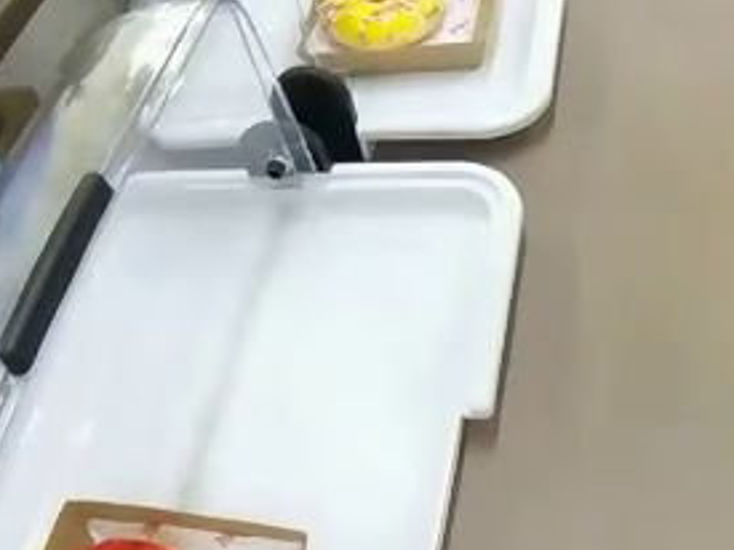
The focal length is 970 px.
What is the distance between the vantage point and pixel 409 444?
49.2 cm

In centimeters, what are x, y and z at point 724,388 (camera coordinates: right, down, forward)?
(19.6, 6.2, 50.3)

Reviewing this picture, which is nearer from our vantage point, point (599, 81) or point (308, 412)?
point (308, 412)

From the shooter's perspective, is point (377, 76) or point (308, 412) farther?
point (377, 76)

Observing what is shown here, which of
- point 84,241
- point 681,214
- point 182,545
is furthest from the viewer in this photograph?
point 681,214

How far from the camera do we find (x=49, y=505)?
49.2 cm

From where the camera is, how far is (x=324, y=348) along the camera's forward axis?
0.54m

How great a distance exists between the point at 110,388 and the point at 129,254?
0.335 feet

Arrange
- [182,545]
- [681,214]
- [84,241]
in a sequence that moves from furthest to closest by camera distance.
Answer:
[681,214]
[182,545]
[84,241]

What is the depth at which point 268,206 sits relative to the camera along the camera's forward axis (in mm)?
613

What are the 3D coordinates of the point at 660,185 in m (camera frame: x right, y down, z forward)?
(0.191, -0.060, 0.611)

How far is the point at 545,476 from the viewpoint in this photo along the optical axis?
0.48 meters

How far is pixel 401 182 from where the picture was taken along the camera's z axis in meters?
0.60

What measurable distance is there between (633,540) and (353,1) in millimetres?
468

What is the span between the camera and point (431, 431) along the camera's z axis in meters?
0.49

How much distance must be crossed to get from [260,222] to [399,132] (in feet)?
0.39

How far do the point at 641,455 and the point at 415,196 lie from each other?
215 millimetres

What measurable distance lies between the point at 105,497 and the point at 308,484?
110mm

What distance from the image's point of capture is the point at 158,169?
0.66 m

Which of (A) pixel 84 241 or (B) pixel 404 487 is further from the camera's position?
(B) pixel 404 487

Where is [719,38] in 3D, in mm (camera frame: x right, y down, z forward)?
(273, -188, 710)

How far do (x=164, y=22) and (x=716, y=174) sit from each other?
1.197ft

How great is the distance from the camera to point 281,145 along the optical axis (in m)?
0.61
